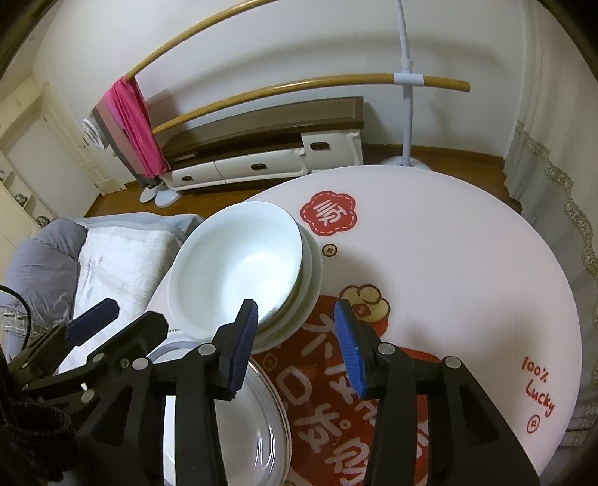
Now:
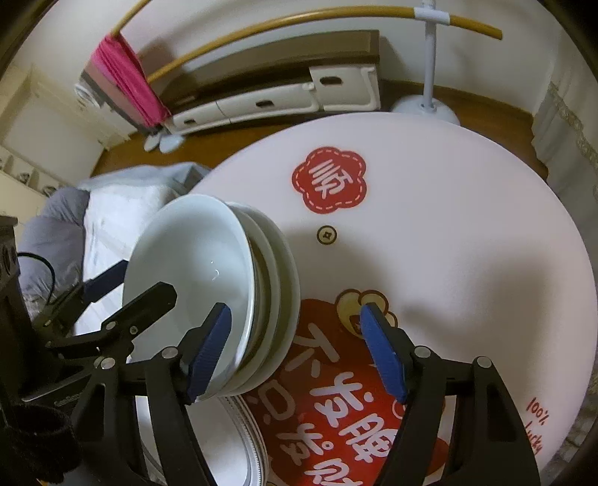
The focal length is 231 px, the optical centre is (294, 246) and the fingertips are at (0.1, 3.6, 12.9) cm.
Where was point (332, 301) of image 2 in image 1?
[337, 295]
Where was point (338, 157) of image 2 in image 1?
[334, 197]
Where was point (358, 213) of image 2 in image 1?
[352, 234]
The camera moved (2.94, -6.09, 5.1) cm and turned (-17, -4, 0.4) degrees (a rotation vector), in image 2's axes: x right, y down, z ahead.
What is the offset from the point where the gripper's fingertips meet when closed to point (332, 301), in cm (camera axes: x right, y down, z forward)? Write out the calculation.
Same point in image 1: (337, 295)
Lens distortion: small
Without the rotation = (337, 295) rotated by (17, 4, -0.4) degrees = (353, 226)
Parallax in y = 226 − 301 = -75 px
Pixels from centre = 226 − 246 = -20 px
Depth = (focal length × move down − pixels from centre × move ahead) ÷ parallax = (231 × (-6.09) − (-20) × 5.1) ÷ (-75) = (-1406.79 − (-102)) ÷ (-75) = -1304.79 ÷ (-75) = 17.4 cm
Right of the camera ≈ 3.0 cm
Down from the camera ≈ 4.3 cm
From the fingertips = (right, down, depth) − fingertips = (3.0, 4.3, 17.4) − (0.1, 3.6, 12.9) = (2.9, 0.7, 4.5) cm
Between the fingers? no
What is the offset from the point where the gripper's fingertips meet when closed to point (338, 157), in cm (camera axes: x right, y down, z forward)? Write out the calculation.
Same point in image 1: (334, 197)
Lens distortion: too large to triangulate
Estimated depth ≈ 20.8 cm
Right of the camera ≈ 4.2 cm
Down from the camera ≈ -8.6 cm
From the fingertips = (right, down, depth) − fingertips = (4.2, -8.6, 20.8) − (0.1, 3.6, 12.9) = (4.1, -12.2, 7.9) cm
Between the fingers? no
